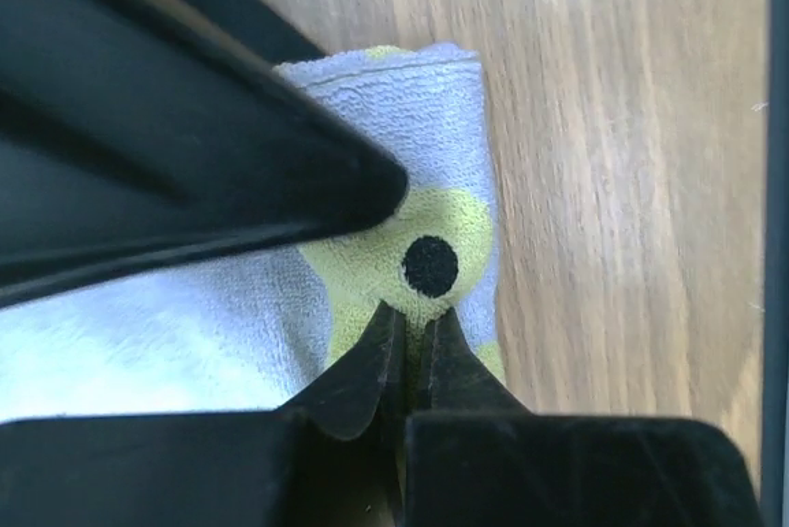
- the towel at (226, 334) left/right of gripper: left
